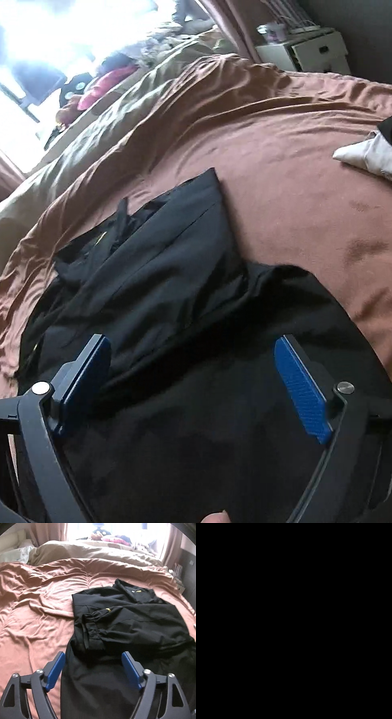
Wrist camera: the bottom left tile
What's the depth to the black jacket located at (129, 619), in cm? About 27.7 cm.
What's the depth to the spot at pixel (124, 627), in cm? About 24.1 cm.
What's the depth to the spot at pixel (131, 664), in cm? About 8.5 cm.
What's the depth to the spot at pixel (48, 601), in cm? About 34.0 cm.
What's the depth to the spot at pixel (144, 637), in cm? About 21.7 cm.
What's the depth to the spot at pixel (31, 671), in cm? About 16.1 cm.
